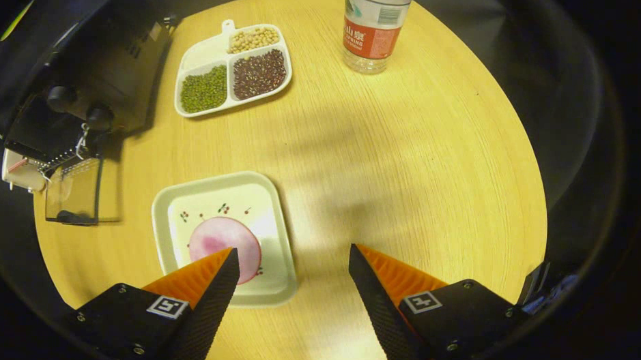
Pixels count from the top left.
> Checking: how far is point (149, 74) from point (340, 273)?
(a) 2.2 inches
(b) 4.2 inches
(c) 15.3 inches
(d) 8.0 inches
c
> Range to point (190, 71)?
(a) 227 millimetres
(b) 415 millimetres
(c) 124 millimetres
a
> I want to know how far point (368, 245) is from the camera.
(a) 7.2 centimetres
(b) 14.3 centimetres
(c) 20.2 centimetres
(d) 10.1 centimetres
c
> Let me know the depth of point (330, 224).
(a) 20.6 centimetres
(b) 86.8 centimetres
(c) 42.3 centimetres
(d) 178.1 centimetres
a
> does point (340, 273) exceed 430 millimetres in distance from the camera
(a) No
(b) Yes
a
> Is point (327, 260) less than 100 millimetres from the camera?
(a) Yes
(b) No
b
